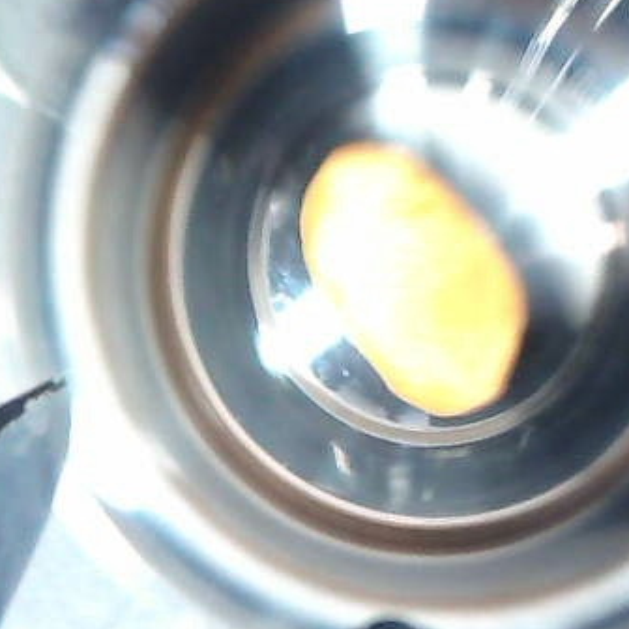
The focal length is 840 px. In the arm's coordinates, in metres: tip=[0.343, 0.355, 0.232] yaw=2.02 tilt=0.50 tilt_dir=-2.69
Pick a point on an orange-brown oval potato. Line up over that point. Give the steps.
Orange-brown oval potato: at (422, 281)
Spot straight below the gripper: (375, 377)
Error right in the picture ≈ 0.014 m
Error up in the picture ≈ 0.030 m
Picture right, in the arm's axes = (cos(yaw), sin(yaw)) = (cos(2.02), sin(2.02)) = (-0.434, 0.901)
Picture up, in the arm's axes = (-sin(yaw), cos(yaw)) = (-0.901, -0.434)
Move = error right × picture right + error up × picture up = 0.014 × (-0.434, 0.901) + 0.030 × (-0.901, -0.434) = (-0.033, 0.000) m
Goal = tip + move = (0.343, 0.355) + (-0.033, 0.000) = (0.310, 0.355) m
Length of the move = √((-0.033)² + 0.000²) = 0.033 m
Lined up before the move (within 0.02 m)? 0.033 ≥ 0.02, so no
